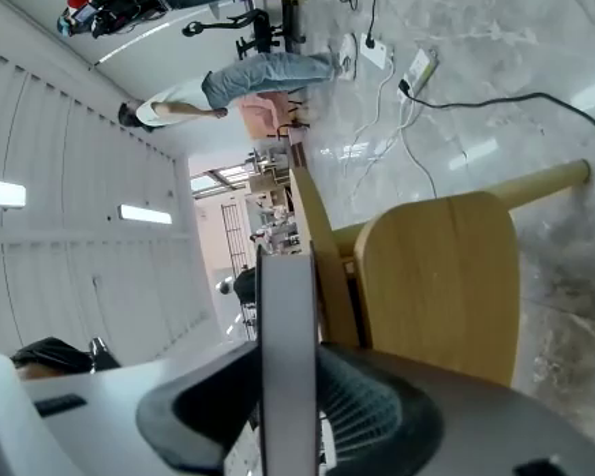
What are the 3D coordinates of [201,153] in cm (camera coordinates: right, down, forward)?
(-211.1, -187.8, 409.1)

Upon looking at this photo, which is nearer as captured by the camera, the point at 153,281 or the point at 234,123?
the point at 153,281

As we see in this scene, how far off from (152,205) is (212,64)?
2.359m

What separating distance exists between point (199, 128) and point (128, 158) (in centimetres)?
134.7

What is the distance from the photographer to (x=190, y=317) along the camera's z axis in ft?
11.349

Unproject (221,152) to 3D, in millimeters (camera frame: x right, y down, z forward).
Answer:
(-1672, -1919, 4211)

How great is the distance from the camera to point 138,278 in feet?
7.782

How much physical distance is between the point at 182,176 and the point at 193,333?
3172mm

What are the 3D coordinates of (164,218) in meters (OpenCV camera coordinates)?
(-2.058, -0.299, 2.833)

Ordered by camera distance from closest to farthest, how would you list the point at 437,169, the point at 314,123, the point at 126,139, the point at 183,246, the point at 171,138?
the point at 437,169, the point at 314,123, the point at 126,139, the point at 171,138, the point at 183,246

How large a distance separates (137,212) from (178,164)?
2183mm

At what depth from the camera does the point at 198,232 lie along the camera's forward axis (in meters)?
4.075

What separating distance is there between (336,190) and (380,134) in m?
1.035

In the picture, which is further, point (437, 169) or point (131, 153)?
point (131, 153)

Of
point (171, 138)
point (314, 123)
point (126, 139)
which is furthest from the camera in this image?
point (171, 138)

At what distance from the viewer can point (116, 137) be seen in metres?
2.187

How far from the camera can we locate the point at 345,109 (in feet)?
3.541

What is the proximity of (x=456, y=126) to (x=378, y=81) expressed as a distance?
1.424 feet

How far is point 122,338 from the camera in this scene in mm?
1810

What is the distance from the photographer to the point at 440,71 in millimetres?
374

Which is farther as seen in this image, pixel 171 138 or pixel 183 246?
pixel 183 246

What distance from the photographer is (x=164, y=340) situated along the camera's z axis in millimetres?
2572

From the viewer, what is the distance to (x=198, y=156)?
13.518ft
